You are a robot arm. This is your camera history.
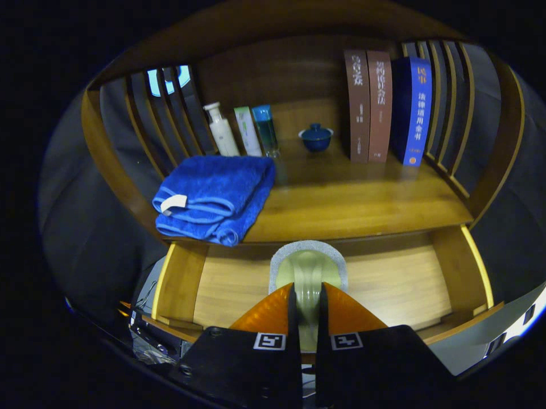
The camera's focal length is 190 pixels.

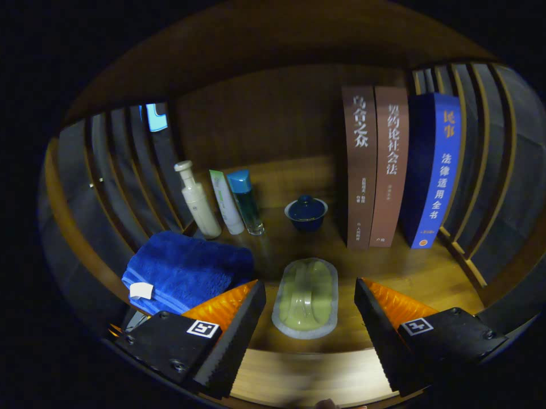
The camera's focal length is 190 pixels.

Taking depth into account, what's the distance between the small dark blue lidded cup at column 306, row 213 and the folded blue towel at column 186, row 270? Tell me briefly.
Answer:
About 21.1 cm.
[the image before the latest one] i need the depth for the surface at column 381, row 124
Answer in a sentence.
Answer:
The surface at column 381, row 124 sits about 25.9 cm away.
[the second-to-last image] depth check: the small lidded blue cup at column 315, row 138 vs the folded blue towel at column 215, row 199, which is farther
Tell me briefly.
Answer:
the small lidded blue cup
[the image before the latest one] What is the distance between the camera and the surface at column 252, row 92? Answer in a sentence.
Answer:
It's about 38.7 cm away.
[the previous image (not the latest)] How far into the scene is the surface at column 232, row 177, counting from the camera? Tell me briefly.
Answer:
Maybe 27.6 cm.
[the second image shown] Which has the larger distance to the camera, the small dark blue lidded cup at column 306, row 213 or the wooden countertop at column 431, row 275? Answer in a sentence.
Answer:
My answer is the small dark blue lidded cup.
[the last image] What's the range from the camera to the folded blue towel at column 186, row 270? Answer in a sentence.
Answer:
I'd estimate 21.4 cm.
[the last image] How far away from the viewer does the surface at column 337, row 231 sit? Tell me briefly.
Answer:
31.5 cm from the camera.
